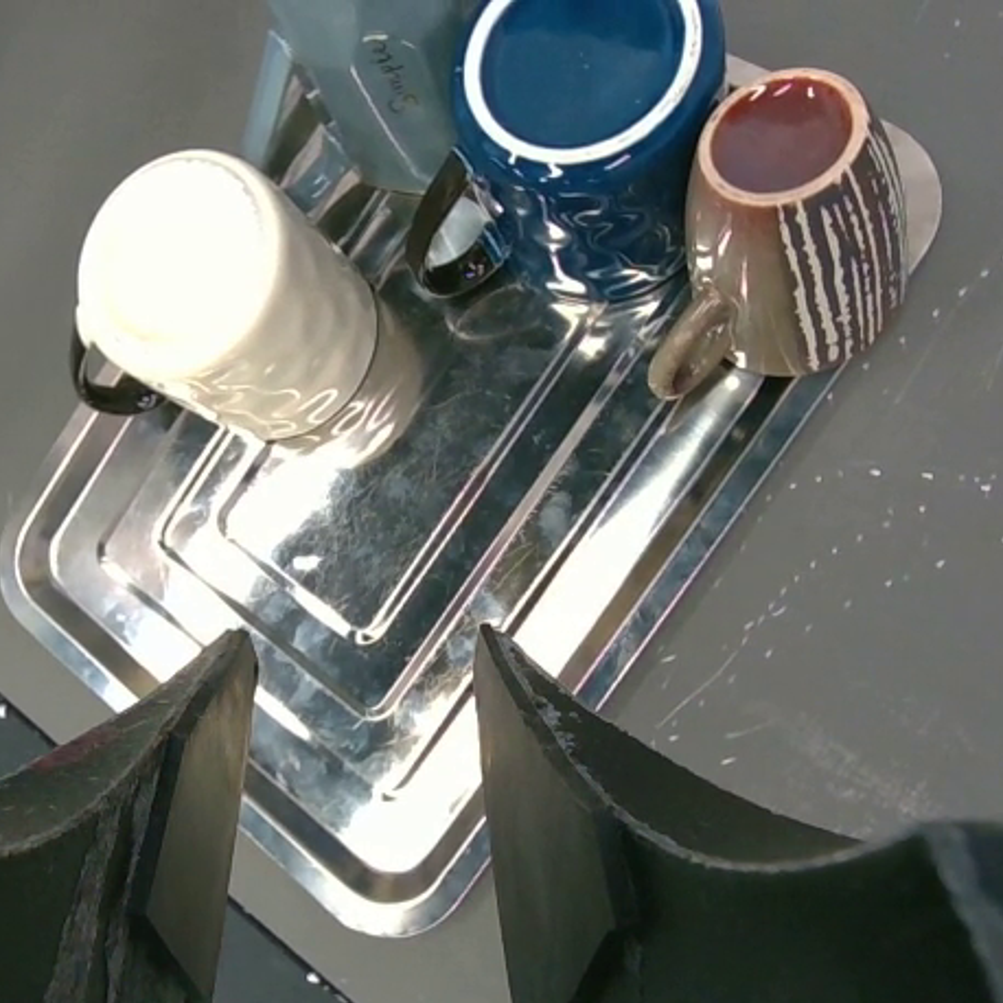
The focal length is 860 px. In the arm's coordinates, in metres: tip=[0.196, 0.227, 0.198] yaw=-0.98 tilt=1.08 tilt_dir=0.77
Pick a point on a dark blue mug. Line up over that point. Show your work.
Dark blue mug: at (583, 97)
Spot straight below the gripper: (526, 668)
Offset right in the image ≈ 0.035 m
Offset up in the image ≈ 0.165 m
Image right, in the arm's axes = (cos(yaw), sin(yaw)) = (cos(-0.98), sin(-0.98)) = (0.557, -0.830)
Image up, in the arm's axes = (-sin(yaw), cos(yaw)) = (0.830, 0.557)
Move = offset right · image right + offset up · image up = 0.035 · (0.557, -0.830) + 0.165 · (0.830, 0.557) = (0.156, 0.063) m
Target = tip + move = (0.196, 0.227) + (0.156, 0.063) = (0.352, 0.290) m
Length of the move = √(0.156² + 0.063²) = 0.168 m
Lined up before moving (within 0.02 m)? 0.168 ≥ 0.02, so no
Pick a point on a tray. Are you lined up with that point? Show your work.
Tray: at (504, 480)
Spot straight below the gripper: (526, 668)
Offset right in the image ≈ -0.006 m
Offset up in the image ≈ 0.072 m
Image right, in the arm's axes = (cos(yaw), sin(yaw)) = (cos(-0.98), sin(-0.98)) = (0.557, -0.830)
Image up, in the arm's axes = (-sin(yaw), cos(yaw)) = (0.830, 0.557)
Move = offset right · image right + offset up · image up = -0.006 · (0.557, -0.830) + 0.072 · (0.830, 0.557) = (0.056, 0.045) m
Target = tip + move = (0.196, 0.227) + (0.056, 0.045) = (0.252, 0.272) m
Length of the move = √(0.056² + 0.045²) = 0.072 m
Lined up (within 0.02 m)? 0.072 ≥ 0.02, so no
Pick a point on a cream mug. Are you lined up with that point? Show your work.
Cream mug: at (233, 316)
Spot straight below the gripper: (526, 668)
Offset right in the image ≈ -0.080 m
Offset up in the image ≈ 0.113 m
Image right, in the arm's axes = (cos(yaw), sin(yaw)) = (cos(-0.98), sin(-0.98)) = (0.557, -0.830)
Image up, in the arm's axes = (-sin(yaw), cos(yaw)) = (0.830, 0.557)
Move = offset right · image right + offset up · image up = -0.080 · (0.557, -0.830) + 0.113 · (0.830, 0.557) = (0.049, 0.129) m
Target = tip + move = (0.196, 0.227) + (0.049, 0.129) = (0.245, 0.356) m
Length of the move = √(0.049² + 0.129²) = 0.138 m
Lined up (within 0.02 m)? 0.138 ≥ 0.02, so no
